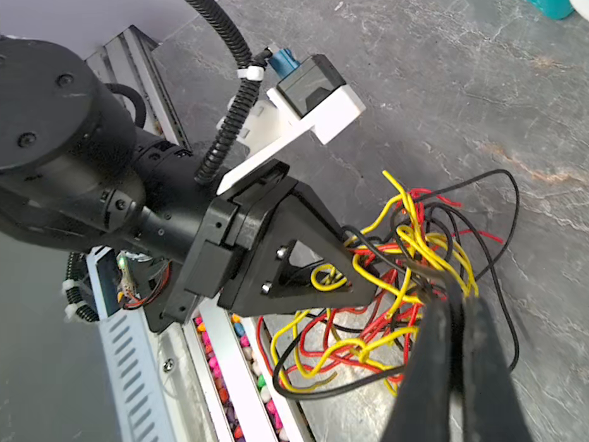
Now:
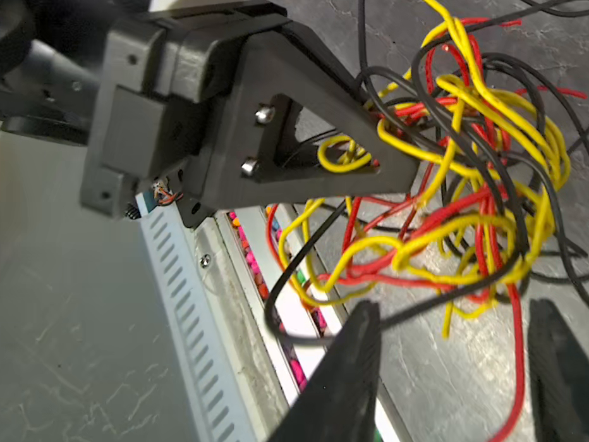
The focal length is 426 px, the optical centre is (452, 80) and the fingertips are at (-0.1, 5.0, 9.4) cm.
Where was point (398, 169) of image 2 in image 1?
[364, 289]
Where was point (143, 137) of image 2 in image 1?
[216, 272]
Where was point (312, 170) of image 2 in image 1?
[305, 289]
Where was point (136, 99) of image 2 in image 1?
[215, 248]
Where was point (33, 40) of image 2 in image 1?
[143, 206]
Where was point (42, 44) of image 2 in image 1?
[146, 207]
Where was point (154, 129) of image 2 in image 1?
[223, 267]
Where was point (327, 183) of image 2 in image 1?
[315, 298]
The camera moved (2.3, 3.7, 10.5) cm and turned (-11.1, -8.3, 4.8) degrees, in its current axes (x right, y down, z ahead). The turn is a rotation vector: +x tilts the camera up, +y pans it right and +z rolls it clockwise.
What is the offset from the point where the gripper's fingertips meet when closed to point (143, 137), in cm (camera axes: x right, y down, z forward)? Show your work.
In image 1: (216, 272)
Lens distortion: small
Corrected for the turn = (216, 272) rotated by (11.1, 8.3, -4.8) degrees = (315, 185)
Parallax in x = 315 - 143 = 172 px
Pixels from centre = 315 - 452 = -137 px
Depth = (focal length * move right - pixels from centre * move ahead) / parallax = (426 * 2.3 - (-137) * 10.5) / 172 = (979.8 - (-1438.5)) / 172 = 2418.3 / 172 = 14.1 cm
Right of the camera = (x - centre x) * depth / focal length = (143 - 452) * 14.1 / 426 = -10.2 cm
Down from the camera = (y - centre y) * depth / focal length = (137 - 80) * 14.1 / 426 = 1.9 cm
Offset = (right, down, depth) - fingertips = (-10.2, 1.9, 14.1) - (-0.1, 5.0, 9.4) = (-10.1, -3.1, 4.7) cm
Between the fingers? no
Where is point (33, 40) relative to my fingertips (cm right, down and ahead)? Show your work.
In image 1: (143, 206)
Lens distortion: small
Corrected for the turn = (143, 206) rotated by (11.1, 8.3, -4.8) degrees = (245, 133)
Parallax in x = 245 - 33 = 212 px
Pixels from centre = 245 - 452 = -207 px
Depth = (focal length * move right - pixels from centre * move ahead) / parallax = (426 * 2.3 - (-207) * 10.5) / 212 = (979.8 - (-2173.5)) / 212 = 3153.3 / 212 = 14.9 cm
Right of the camera = (x - centre x) * depth / focal length = (33 - 452) * 14.9 / 426 = -14.7 cm
Down from the camera = (y - centre y) * depth / focal length = (40 - 80) * 14.9 / 426 = -1.4 cm
Offset = (right, down, depth) - fingertips = (-14.7, -1.4, 14.9) - (-0.1, 5.0, 9.4) = (-14.6, -6.4, 5.5) cm
Between the fingers? no
